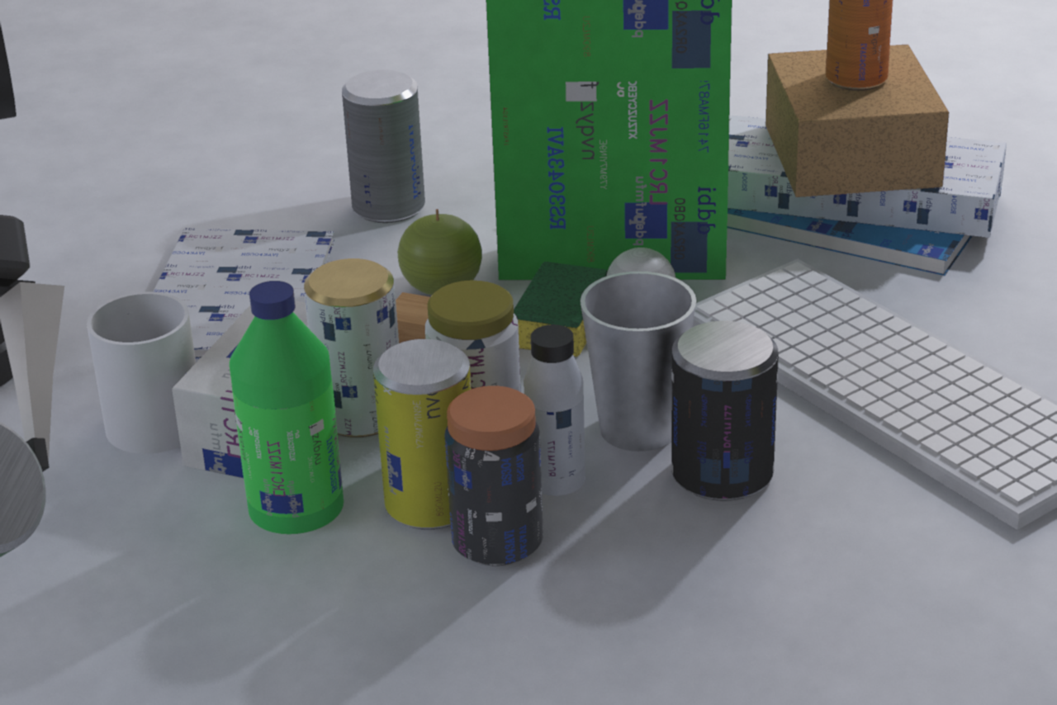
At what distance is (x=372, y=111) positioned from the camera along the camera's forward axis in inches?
69.20

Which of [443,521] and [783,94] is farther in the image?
[783,94]

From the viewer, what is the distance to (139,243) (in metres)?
1.805

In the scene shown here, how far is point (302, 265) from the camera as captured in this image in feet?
5.719

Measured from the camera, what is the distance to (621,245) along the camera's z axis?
170.5 cm

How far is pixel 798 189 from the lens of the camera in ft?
5.647

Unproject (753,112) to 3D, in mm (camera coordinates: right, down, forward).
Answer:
(218, -232, 1984)

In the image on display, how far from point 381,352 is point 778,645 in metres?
0.375

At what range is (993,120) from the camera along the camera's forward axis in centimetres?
195.3

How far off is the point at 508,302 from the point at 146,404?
283mm

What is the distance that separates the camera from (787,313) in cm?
164.0

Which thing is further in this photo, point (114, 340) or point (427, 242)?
point (427, 242)

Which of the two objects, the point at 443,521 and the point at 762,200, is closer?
the point at 443,521

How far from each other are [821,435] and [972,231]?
0.311 m

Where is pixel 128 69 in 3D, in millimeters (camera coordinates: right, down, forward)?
(-413, -292, 2115)

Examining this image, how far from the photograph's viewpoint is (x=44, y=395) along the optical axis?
1.234 meters

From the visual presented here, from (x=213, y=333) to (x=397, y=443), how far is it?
311mm
